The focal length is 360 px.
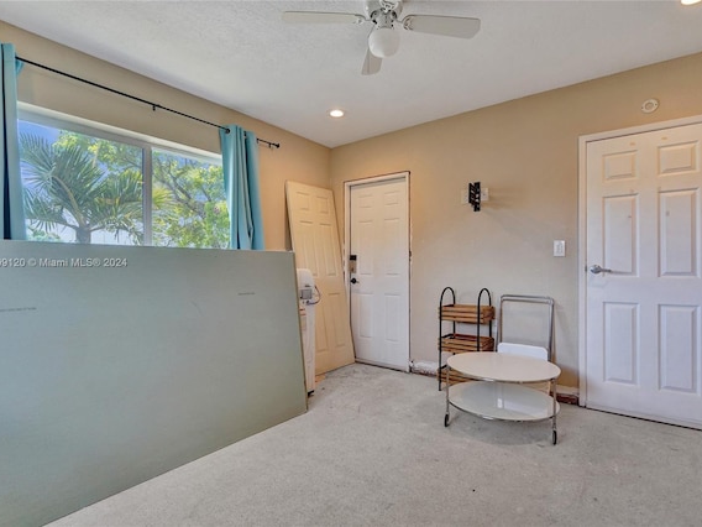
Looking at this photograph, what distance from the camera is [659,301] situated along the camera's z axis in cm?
255

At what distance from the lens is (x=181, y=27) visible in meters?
2.24

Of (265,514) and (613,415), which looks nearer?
(265,514)

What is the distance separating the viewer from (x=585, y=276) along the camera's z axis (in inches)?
112

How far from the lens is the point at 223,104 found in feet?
11.0

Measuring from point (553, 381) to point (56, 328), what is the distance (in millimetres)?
2868

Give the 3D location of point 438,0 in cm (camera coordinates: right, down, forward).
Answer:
(48, -143, 195)

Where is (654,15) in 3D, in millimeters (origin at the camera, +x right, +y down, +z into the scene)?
(1772, -1446, 2042)

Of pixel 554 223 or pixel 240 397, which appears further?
pixel 554 223

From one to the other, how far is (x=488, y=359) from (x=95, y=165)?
3.22m

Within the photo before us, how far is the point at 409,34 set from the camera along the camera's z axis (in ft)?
7.49

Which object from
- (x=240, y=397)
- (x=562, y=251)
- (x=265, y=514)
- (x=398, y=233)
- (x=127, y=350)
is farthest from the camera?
(x=398, y=233)

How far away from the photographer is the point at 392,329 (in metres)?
4.05

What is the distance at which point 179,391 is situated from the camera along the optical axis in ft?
7.37

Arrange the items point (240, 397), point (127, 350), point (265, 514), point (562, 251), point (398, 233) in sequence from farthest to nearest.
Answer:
point (398, 233) > point (562, 251) > point (240, 397) > point (127, 350) > point (265, 514)

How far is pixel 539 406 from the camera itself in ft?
8.19

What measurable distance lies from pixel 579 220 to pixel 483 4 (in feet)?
5.93

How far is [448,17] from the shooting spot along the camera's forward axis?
1.80 m

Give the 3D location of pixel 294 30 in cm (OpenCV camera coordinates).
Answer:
(-35, -144, 226)

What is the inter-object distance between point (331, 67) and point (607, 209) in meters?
2.38

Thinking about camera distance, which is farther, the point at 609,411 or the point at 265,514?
the point at 609,411

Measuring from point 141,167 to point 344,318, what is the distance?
2.52m

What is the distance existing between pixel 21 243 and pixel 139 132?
4.26ft
